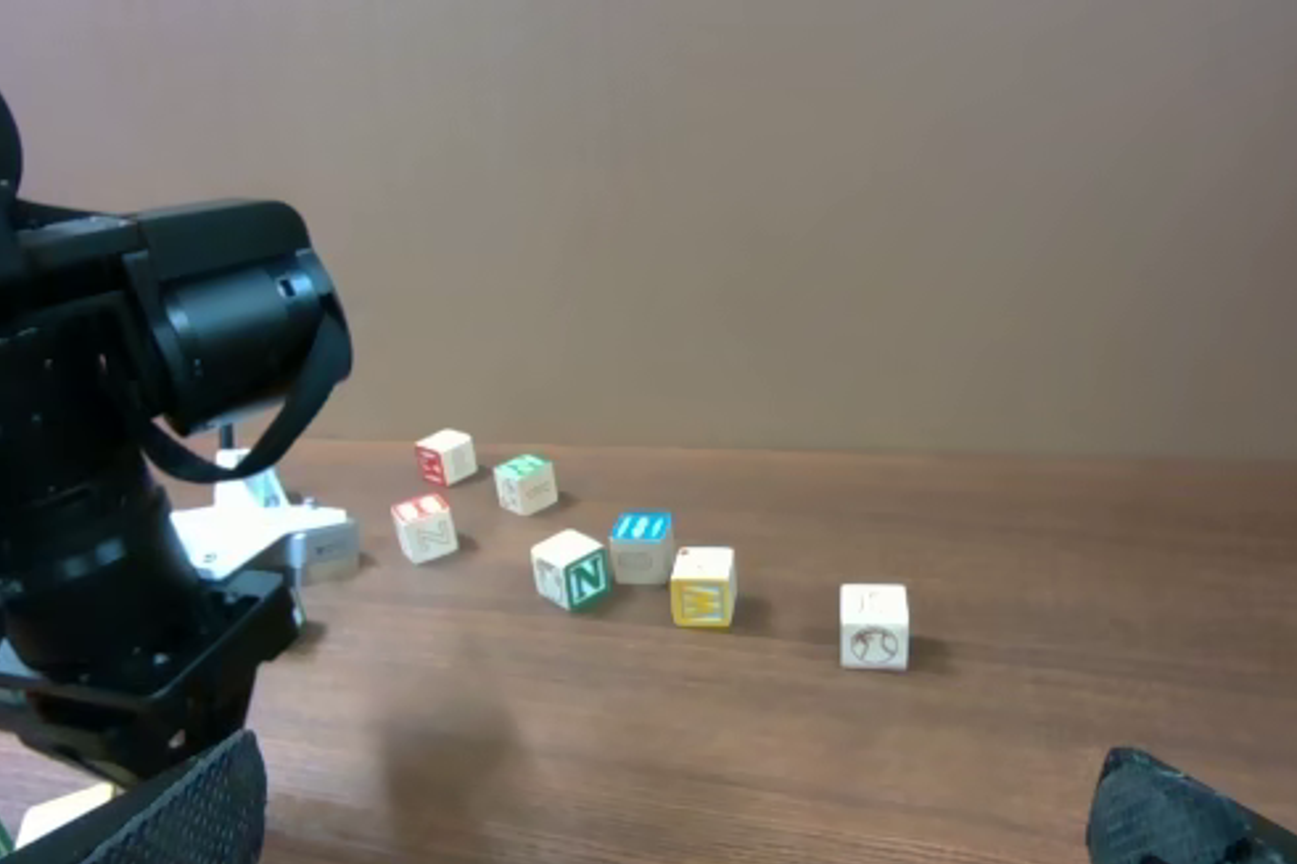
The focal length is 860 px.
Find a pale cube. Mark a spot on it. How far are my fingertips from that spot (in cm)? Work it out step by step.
Where the fingertips would meet: at (676, 787), depth ≈ 9.5 cm
Pale cube: at (873, 603), depth ≈ 39.7 cm
Ahead = object depth − fingertip depth = 39.7 − 9.5 = 30.2 cm
Right of the fingertips ≈ 9.0 cm
Down from the fingertips ≈ 2.6 cm
Total distance = √(ahead² + right² + down²) = √(30.2² + 9.0² + 2.6²) = 31.6 cm
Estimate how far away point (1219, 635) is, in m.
0.402
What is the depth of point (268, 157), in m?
0.653
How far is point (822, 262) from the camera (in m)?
0.584
